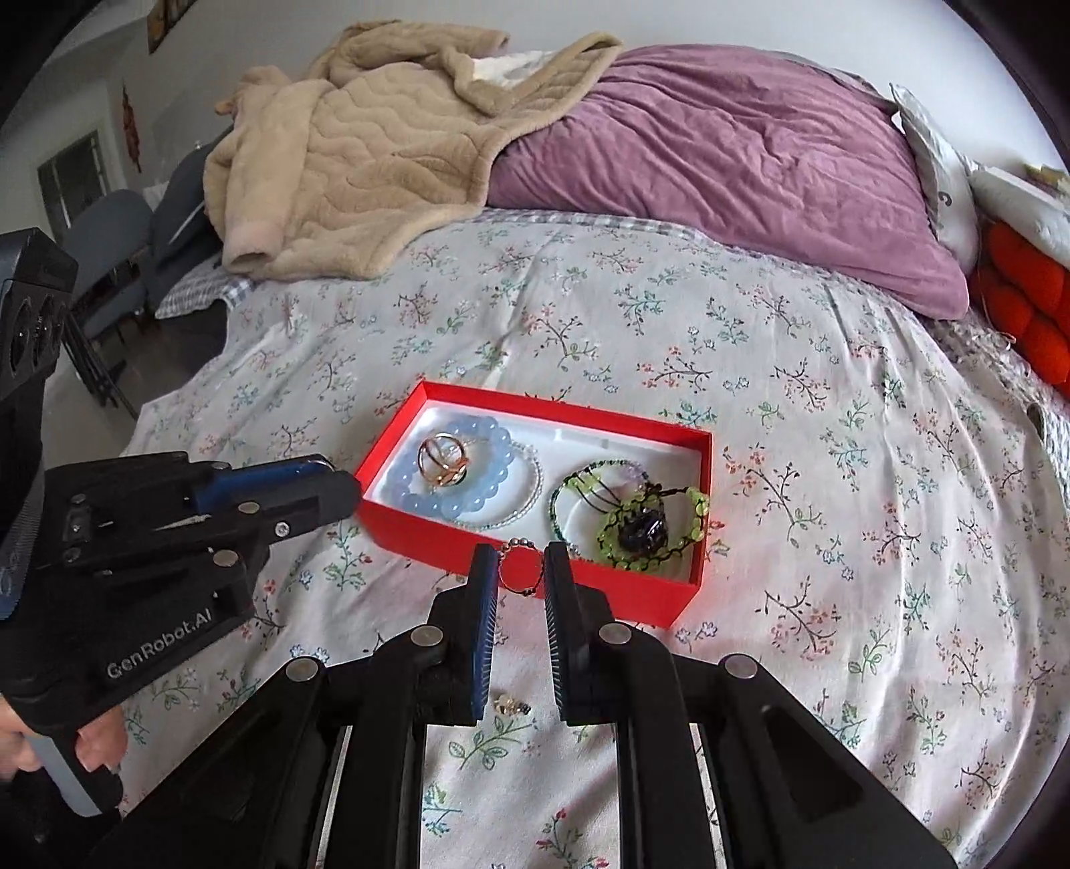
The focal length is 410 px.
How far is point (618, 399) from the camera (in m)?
0.302
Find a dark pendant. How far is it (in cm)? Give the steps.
Position in the image: (644, 532)
Endpoints: (641, 507), (644, 555)
Size in pixels = √((644 - 641)² + (555 - 507)²) = 48 px
Actual size ≈ 2.3 cm
Distance from the camera = focal length · actual size / size in pixels = 410 · 2.3 / 48 = 19.6 cm
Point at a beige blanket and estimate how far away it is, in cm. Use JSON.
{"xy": [347, 161], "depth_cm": 58.1}
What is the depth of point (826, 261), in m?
0.412
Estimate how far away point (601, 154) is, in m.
0.482
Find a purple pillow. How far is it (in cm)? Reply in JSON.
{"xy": [748, 146], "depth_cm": 41.0}
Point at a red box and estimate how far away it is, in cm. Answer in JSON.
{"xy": [644, 599], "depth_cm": 17.6}
